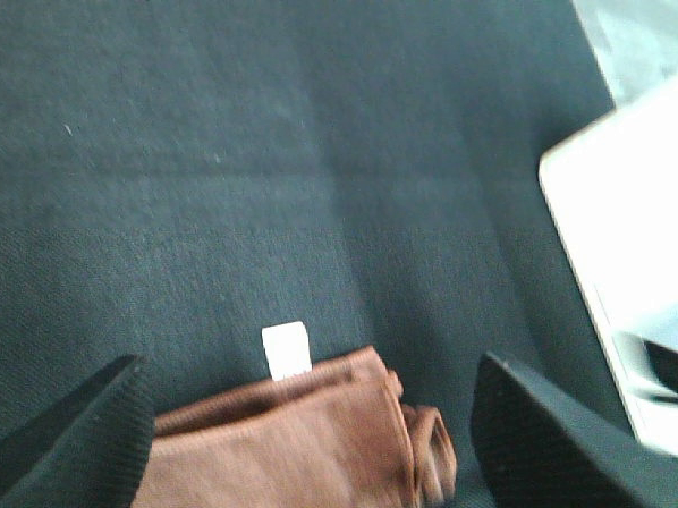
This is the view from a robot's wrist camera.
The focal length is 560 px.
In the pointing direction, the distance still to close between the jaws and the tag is 17.8 cm.
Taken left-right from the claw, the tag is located 1.3 cm to the left.
